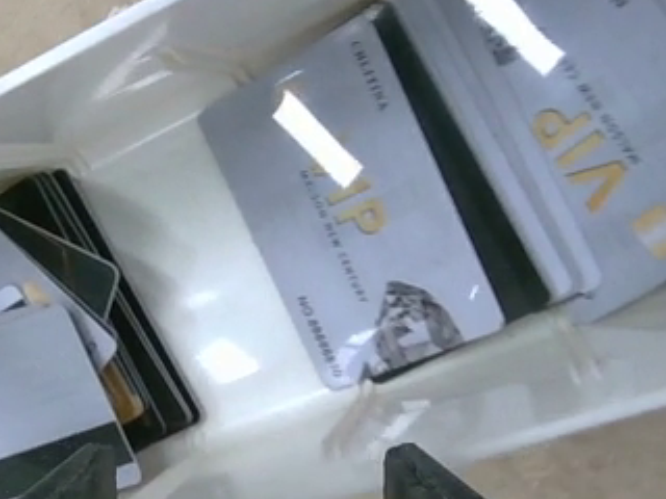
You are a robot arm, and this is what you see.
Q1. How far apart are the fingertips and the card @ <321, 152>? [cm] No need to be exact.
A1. 10 cm.

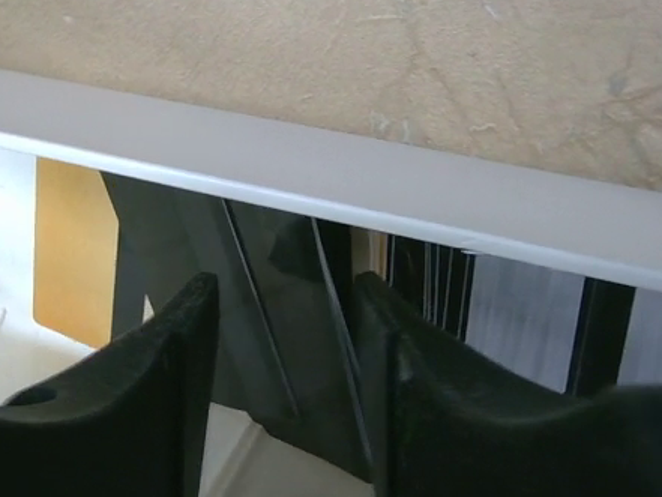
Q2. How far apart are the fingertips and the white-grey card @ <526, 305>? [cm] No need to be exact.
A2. 7 cm.

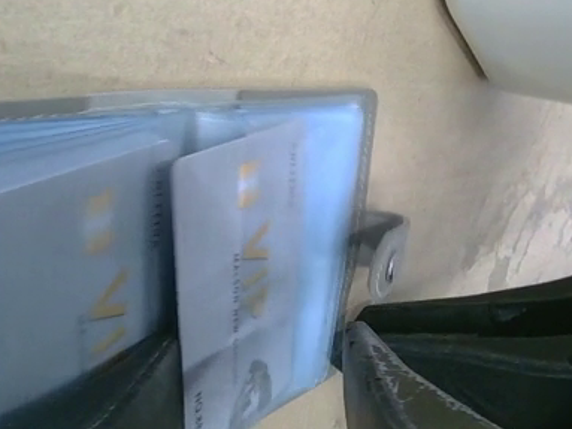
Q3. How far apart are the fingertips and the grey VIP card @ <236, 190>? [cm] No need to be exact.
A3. 4 cm.

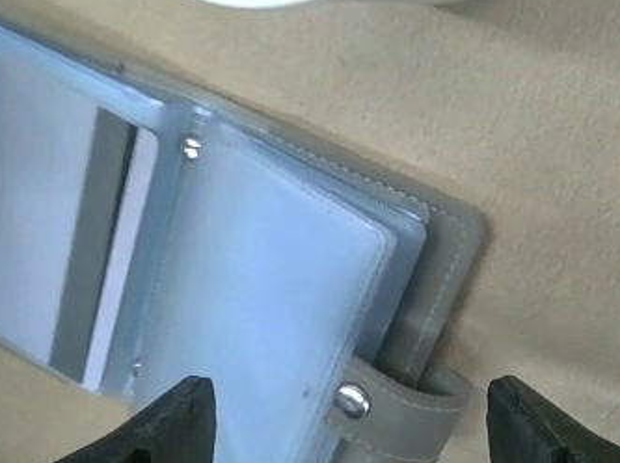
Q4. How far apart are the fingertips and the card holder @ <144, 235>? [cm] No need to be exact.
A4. 8 cm.

